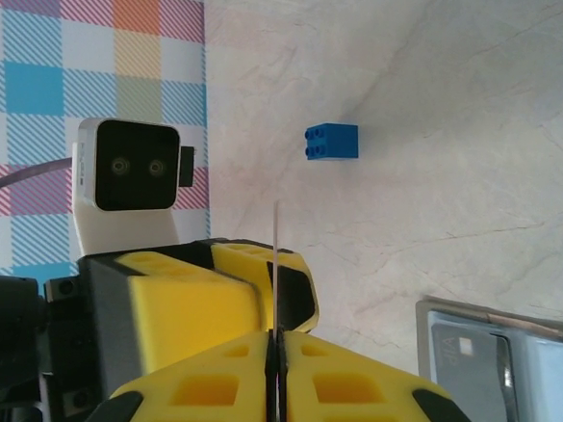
- camera to the spot at (x=235, y=225) distance pls
Give it in cm. Just the number.
= 63.4
- Give me the range from the camera to the spot at (x=8, y=393). Give it in cm. Just the number.
= 21.3
- How much distance lies between the spot at (x=111, y=224) and the spot at (x=8, y=393), point to point? Give it in cm. Just the number.
= 13.1
- Distance of the spot at (x=316, y=52) from the lens? Give it in cm. Just the number.
= 41.8
